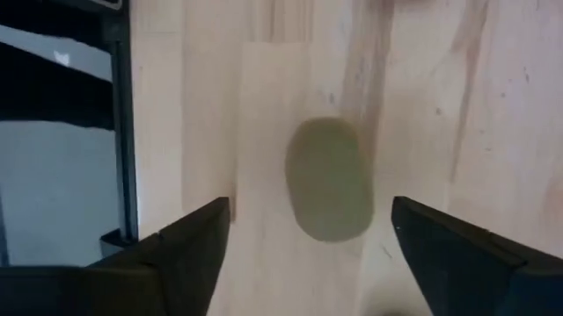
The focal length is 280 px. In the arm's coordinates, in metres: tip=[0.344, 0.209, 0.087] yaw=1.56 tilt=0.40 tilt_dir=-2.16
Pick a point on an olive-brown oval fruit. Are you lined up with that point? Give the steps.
Olive-brown oval fruit: at (329, 181)
Where the gripper would land: (341, 170)
Offset right in the picture ≈ -0.008 m
Offset up in the picture ≈ -0.008 m
Picture right, in the arm's axes = (cos(yaw), sin(yaw)) = (cos(1.56), sin(1.56)) = (0.011, 1.000)
Picture up, in the arm's axes = (-sin(yaw), cos(yaw)) = (-1.000, 0.011)
Move = offset right * picture right + offset up * picture up = -0.008 * (0.011, 1.000) + (-0.008) * (-1.000, 0.011) = (0.008, -0.008) m
New position = tip + move = (0.344, 0.209) + (0.008, -0.008) = (0.352, 0.201) m
Length of the move = sqrt(0.008^2 + (-0.008)^2) = 0.011 m
Lined up (within 0.02 m)? 0.011 < 0.02, so yes
